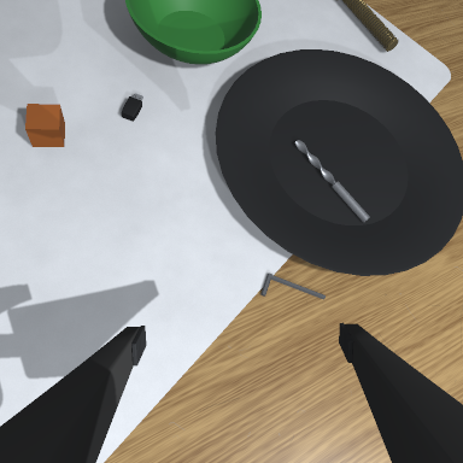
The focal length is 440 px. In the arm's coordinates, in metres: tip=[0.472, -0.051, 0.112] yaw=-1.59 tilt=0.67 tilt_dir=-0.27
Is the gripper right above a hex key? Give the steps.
Hex key: at (288, 283)
Where the gripper would land, going straight down: (202, 375)
Offset right in the image ≈ 0.064 m
Offset up in the image ≈ 0.067 m
Image right, in the arm's axes = (cos(yaw), sin(yaw)) = (cos(-1.59), sin(-1.59)) = (-0.019, -1.000)
Image up, in the arm's axes = (-sin(yaw), cos(yaw)) = (1.000, -0.019)
Move = offset right · image right + offset up · image up = 0.064 · (-0.019, -1.000) + 0.067 · (1.000, -0.019) = (0.066, -0.065) m
Goal = tip + move = (0.472, -0.051) + (0.066, -0.065) = (0.538, -0.116) m
Length of the move = √(0.066² + (-0.065)²) = 0.093 m
Lined up (within 0.02 m)? 0.093 ≥ 0.02, so no
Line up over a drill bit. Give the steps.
Drill bit: at (334, 183)
Where the gripper would land, going straight down: (202, 375)
Offset right in the image ≈ 0.107 m
Offset up in the image ≈ 0.157 m
Image right, in the arm's axes = (cos(yaw), sin(yaw)) = (cos(-1.59), sin(-1.59)) = (-0.019, -1.000)
Image up, in the arm's axes = (-sin(yaw), cos(yaw)) = (1.000, -0.019)
Move = offset right · image right + offset up · image up = 0.107 · (-0.019, -1.000) + 0.157 · (1.000, -0.019) = (0.155, -0.110) m
Goal = tip + move = (0.472, -0.051) + (0.155, -0.110) = (0.627, -0.161) m
Length of the move = √(0.155² + (-0.110)²) = 0.190 m
Lined up before moving (within 0.02 m)? 0.190 ≥ 0.02, so no
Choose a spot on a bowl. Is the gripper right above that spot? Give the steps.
Bowl: at (197, 27)
Where the gripper would land, going straight down: (202, 375)
Offset right in the image ≈ -0.017 m
Offset up in the image ≈ 0.321 m
Image right, in the arm's axes = (cos(yaw), sin(yaw)) = (cos(-1.59), sin(-1.59)) = (-0.019, -1.000)
Image up, in the arm's axes = (-sin(yaw), cos(yaw)) = (1.000, -0.019)
Move = offset right · image right + offset up · image up = -0.017 · (-0.019, -1.000) + 0.321 · (1.000, -0.019) = (0.321, 0.011) m
Goal = tip + move = (0.472, -0.051) + (0.321, 0.011) = (0.793, -0.040) m
Length of the move = √(0.321² + 0.011²) = 0.321 m
Lined up (within 0.02 m)? 0.321 ≥ 0.02, so no
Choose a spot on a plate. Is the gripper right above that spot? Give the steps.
Plate: at (359, 153)
Where the gripper would land, going straight down: (202, 375)
Offset right in the image ≈ 0.138 m
Offset up in the image ≈ 0.196 m
Image right, in the arm's axes = (cos(yaw), sin(yaw)) = (cos(-1.59), sin(-1.59)) = (-0.019, -1.000)
Image up, in the arm's axes = (-sin(yaw), cos(yaw)) = (1.000, -0.019)
Move = offset right · image right + offset up · image up = 0.138 · (-0.019, -1.000) + 0.196 · (1.000, -0.019) = (0.193, -0.142) m
Goal = tip + move = (0.472, -0.051) + (0.193, -0.142) = (0.665, -0.193) m
Length of the move = √(0.193² + (-0.142)²) = 0.240 m
Lined up (within 0.02 m)? 0.240 ≥ 0.02, so no
